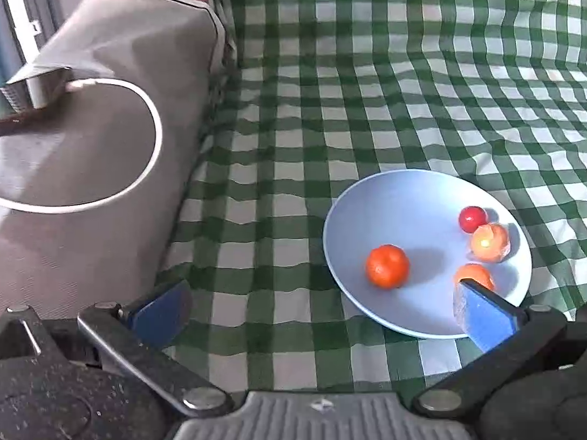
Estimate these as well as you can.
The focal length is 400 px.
Would panning the wrist camera slightly left bring the green checked cloth at (469, 8) nearer the image centre?
[a] yes [b] no
[b]
If the camera pans steadily, which direction, left or right, keeps the small red fruit at (471, 218) in view the longest?
[a] right [b] left
[a]
